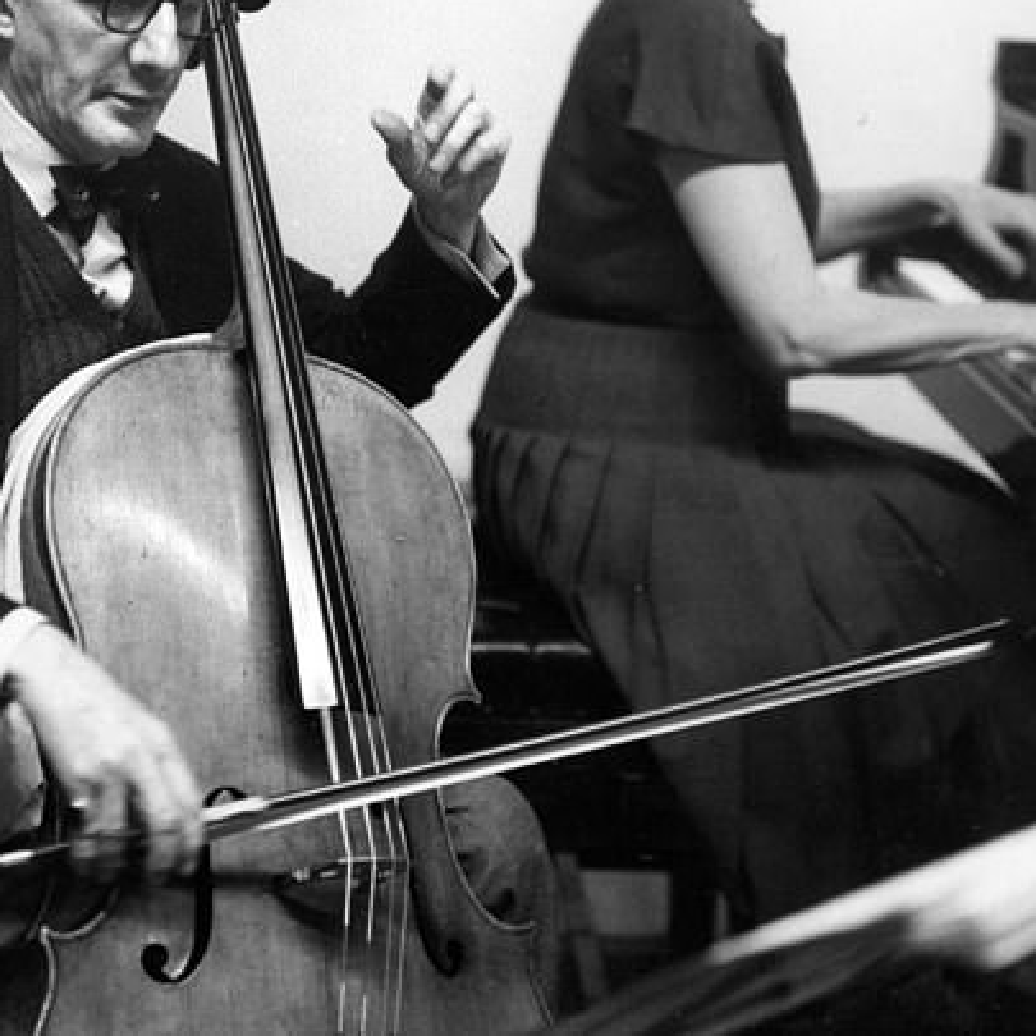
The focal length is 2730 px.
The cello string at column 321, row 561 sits 1.98 metres from the camera.
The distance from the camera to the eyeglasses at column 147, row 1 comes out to 2.02 metres.
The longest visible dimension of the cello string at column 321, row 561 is 0.74 metres.
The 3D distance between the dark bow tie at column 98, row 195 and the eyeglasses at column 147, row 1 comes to 0.15 metres.
